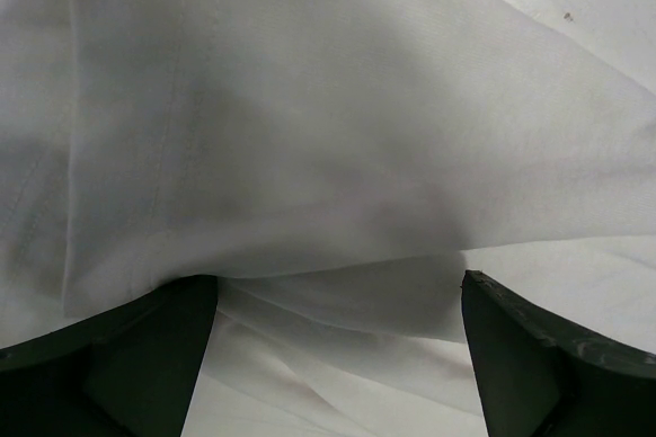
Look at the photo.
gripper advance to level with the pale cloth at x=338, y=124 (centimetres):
1.9
